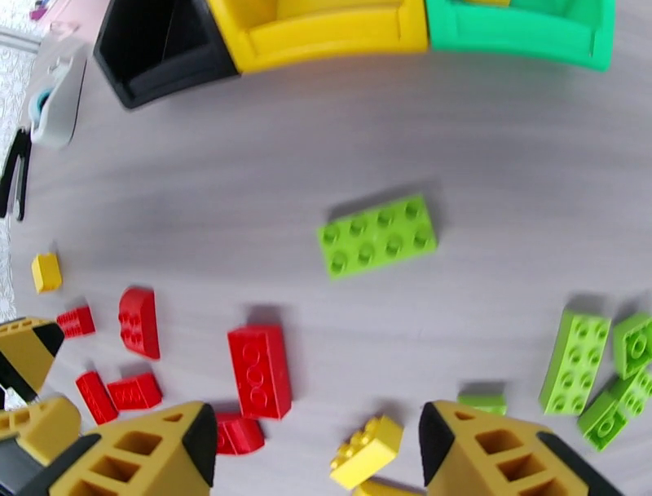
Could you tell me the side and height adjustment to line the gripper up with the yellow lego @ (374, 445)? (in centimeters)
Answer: 2.7 centimeters right, then 9.7 centimeters down
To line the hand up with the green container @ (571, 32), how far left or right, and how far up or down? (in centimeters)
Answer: 13.5 centimeters right, then 13.9 centimeters up
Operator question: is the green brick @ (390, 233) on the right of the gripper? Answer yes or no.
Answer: yes
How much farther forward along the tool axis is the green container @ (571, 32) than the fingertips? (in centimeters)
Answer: about 10.0 centimeters
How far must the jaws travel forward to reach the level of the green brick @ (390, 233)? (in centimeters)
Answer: about 10.9 centimeters
